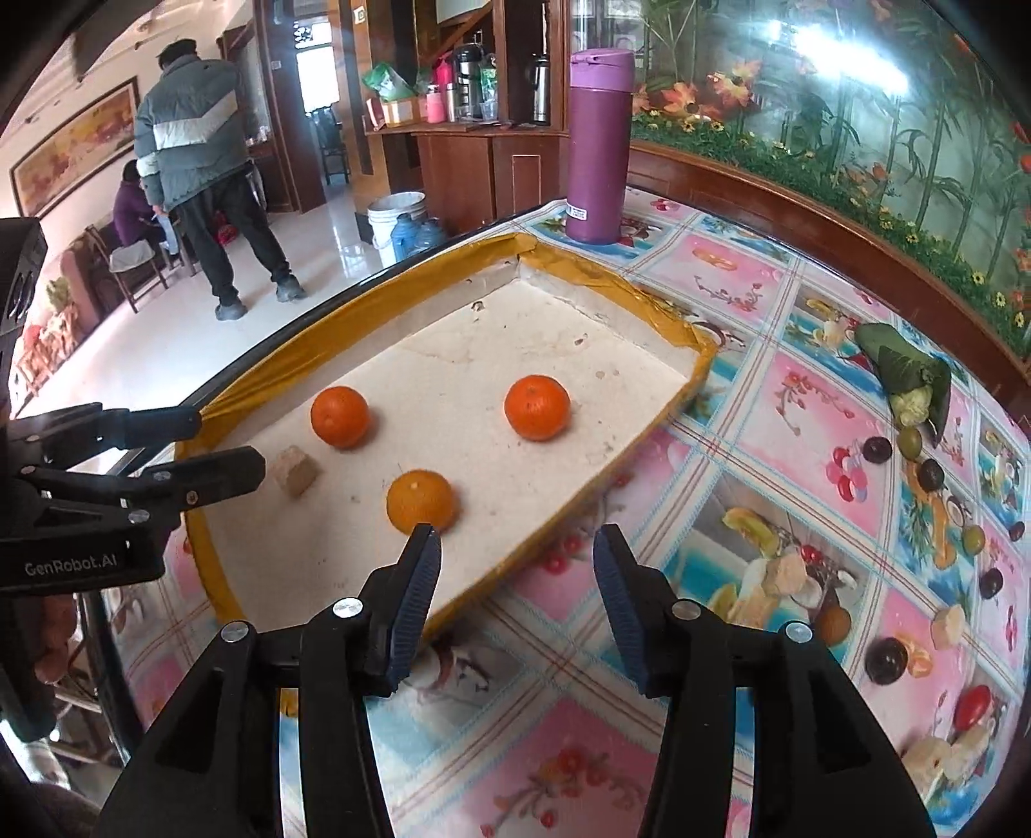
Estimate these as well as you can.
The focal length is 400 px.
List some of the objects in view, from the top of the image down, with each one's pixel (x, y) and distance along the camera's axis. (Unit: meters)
purple thermos bottle: [587, 151], 0.317 m
white bucket: [383, 214], 1.569 m
orange fruit: [537, 407], 0.205 m
orange fruit: [340, 416], 0.205 m
beige cube: [293, 469], 0.191 m
orange fruit: [415, 497], 0.172 m
beige cube: [786, 575], 0.151 m

